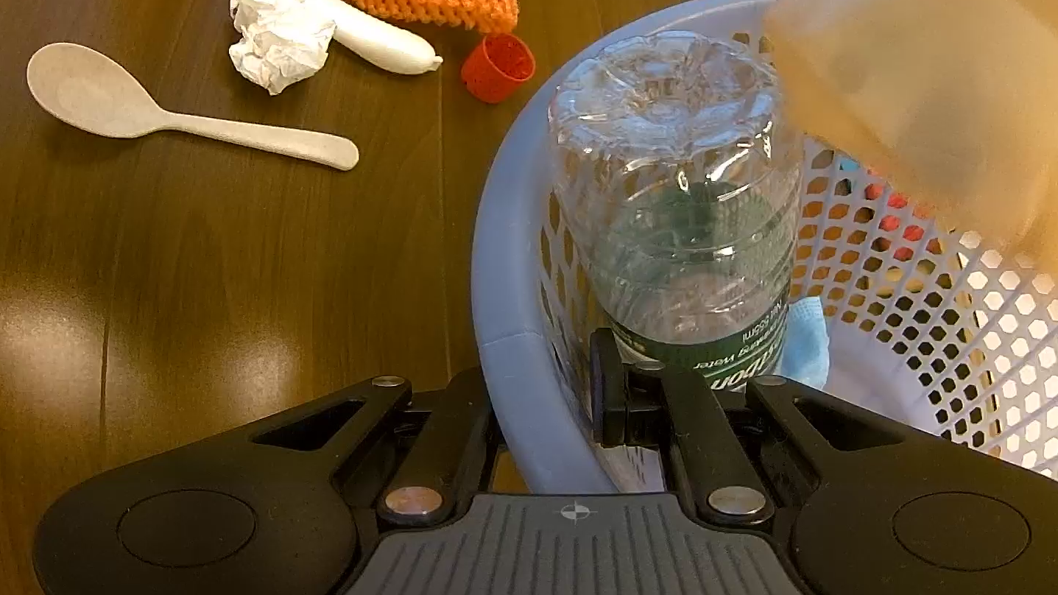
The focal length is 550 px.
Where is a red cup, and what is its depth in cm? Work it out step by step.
Pixel: (500, 64)
Opposite edges: (476, 46), (517, 87)
Span in pixels = √((517 - 476)² + (87 - 46)²) = 58 px
Physical span ≈ 3.0 cm
Depth = focal length · physical span / span in pixels = 550 · 3.0 / 58 = 28.4 cm
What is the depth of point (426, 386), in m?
0.205
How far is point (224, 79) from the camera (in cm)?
19.6
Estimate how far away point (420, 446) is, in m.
0.068
